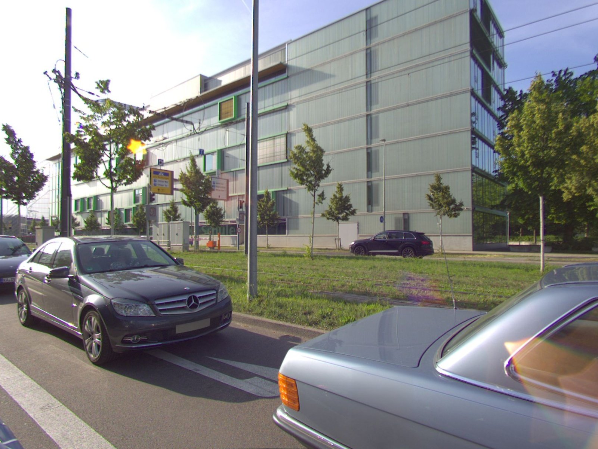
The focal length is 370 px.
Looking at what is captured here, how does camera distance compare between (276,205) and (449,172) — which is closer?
(449,172)

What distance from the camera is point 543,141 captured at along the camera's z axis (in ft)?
43.5

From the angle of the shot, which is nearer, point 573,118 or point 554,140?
point 573,118

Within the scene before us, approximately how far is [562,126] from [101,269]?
43.9ft

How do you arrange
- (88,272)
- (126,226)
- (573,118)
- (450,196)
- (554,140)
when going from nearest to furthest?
(88,272) → (573,118) → (554,140) → (450,196) → (126,226)

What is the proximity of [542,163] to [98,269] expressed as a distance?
13525 millimetres

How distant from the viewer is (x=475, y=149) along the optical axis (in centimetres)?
3675

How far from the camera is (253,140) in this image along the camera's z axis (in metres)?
7.11

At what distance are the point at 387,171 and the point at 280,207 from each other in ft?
49.7

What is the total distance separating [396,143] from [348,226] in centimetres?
1008

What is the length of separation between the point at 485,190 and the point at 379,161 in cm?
1089

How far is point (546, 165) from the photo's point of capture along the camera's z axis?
12.8 metres

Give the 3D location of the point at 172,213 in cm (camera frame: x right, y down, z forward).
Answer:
(-1930, -160, 5568)

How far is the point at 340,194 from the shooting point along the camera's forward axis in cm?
3686

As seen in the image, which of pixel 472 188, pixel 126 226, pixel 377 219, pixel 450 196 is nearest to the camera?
pixel 450 196

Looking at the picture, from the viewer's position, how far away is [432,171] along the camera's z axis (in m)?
37.2

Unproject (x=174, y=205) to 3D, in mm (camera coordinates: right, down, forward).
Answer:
(-19046, -2861, 56083)

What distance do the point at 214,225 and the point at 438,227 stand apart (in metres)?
27.4

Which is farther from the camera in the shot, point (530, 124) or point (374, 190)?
point (374, 190)

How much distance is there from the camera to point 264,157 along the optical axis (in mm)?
50923

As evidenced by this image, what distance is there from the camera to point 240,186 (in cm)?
5405

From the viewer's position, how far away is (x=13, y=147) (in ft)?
57.6

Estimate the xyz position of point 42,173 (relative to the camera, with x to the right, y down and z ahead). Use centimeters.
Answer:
(-1341, -257, 1869)
